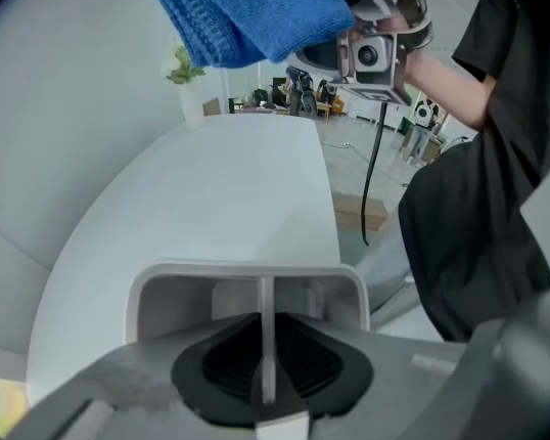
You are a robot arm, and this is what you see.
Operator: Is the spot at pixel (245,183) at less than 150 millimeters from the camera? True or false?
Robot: False
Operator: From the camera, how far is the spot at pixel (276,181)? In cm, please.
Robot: Approximately 32.9 centimeters
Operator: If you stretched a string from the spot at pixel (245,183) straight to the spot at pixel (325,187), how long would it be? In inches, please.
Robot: Approximately 6.7 inches
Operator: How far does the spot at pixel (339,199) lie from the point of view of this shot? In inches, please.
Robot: Approximately 56.3 inches
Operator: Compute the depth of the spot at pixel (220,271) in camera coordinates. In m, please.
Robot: Approximately 0.086 meters
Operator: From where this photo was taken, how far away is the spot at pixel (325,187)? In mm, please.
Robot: Approximately 330 millimeters
